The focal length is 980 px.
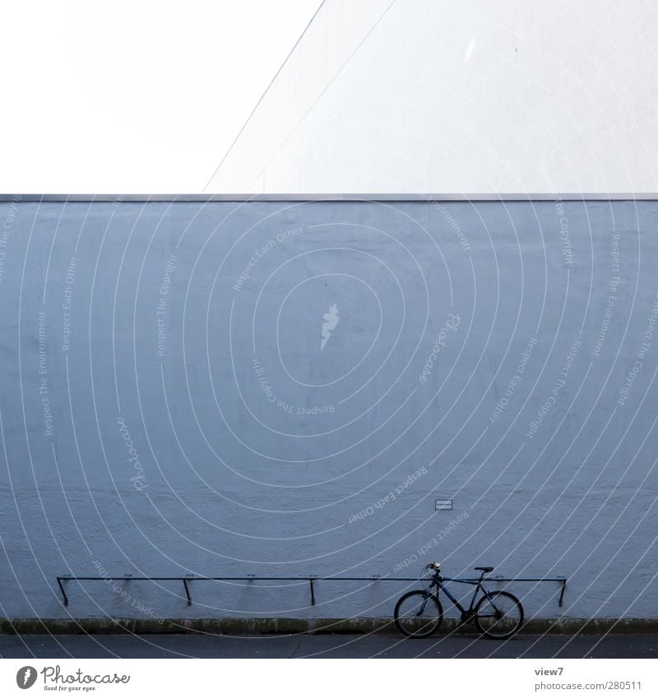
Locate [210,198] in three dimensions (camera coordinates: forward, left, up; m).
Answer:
(11.41, 1.38, 1.75)

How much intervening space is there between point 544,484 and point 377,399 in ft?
6.77

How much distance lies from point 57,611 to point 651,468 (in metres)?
6.77

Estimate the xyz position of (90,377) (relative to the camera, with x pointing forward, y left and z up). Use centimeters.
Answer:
(1118, 270, -32)

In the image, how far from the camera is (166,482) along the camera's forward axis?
36.2 ft

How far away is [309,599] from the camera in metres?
10.8

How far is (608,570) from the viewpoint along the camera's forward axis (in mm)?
10781

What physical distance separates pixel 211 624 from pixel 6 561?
2.41m

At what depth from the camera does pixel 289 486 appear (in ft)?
36.1

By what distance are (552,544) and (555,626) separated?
2.88 feet

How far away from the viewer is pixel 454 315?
11156mm

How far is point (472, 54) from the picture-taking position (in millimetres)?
15445

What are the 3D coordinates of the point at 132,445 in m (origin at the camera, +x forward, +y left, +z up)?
(11.09, 2.21, -1.07)

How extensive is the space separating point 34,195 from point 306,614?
5675 millimetres

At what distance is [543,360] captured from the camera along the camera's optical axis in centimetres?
1102

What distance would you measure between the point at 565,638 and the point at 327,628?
100 inches

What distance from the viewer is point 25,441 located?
1112cm

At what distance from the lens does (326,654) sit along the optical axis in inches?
384
